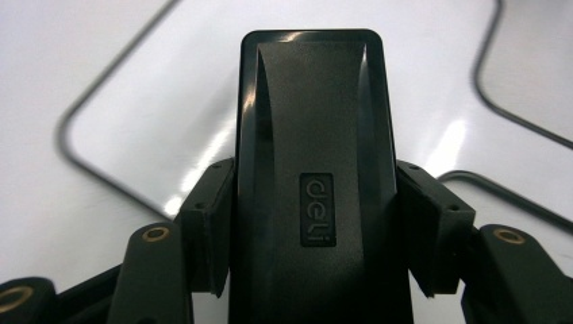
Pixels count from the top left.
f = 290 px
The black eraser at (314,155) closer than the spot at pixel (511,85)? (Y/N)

Y

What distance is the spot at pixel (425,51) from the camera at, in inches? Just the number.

6

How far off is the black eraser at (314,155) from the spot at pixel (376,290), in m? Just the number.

0.04

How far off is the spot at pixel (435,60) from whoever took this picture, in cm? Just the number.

16

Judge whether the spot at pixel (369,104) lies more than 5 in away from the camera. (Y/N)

N

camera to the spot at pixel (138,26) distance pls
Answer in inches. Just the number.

6

